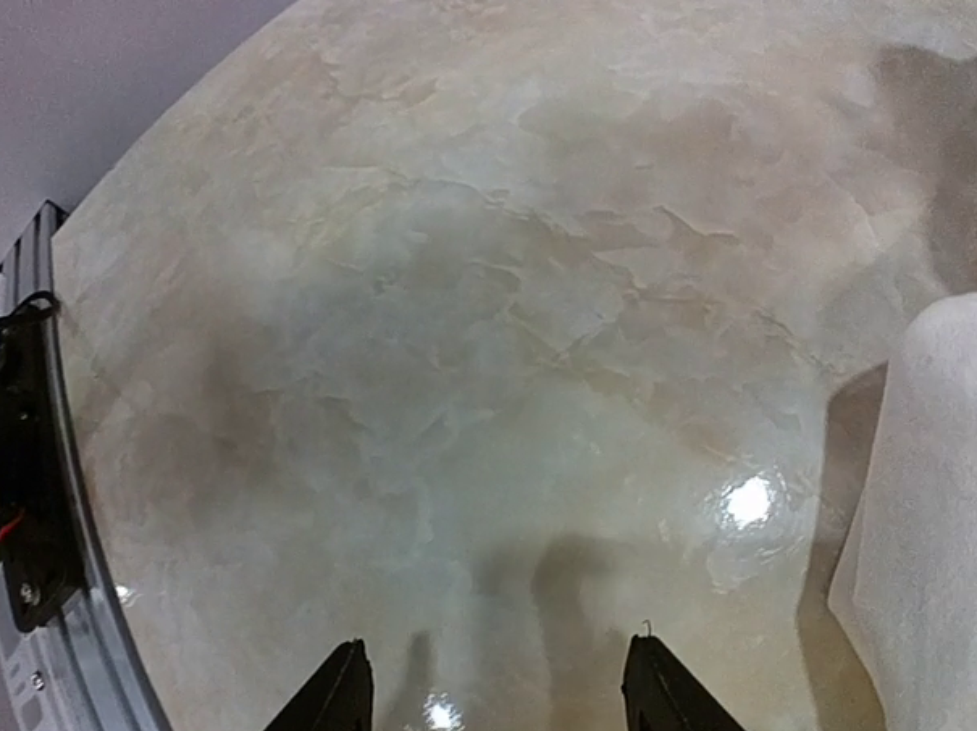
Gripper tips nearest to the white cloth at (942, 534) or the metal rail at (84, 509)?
the white cloth
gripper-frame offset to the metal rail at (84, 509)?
left 0.190 m, then down 0.051 m, then forward 0.100 m
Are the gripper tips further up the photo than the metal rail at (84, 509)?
no
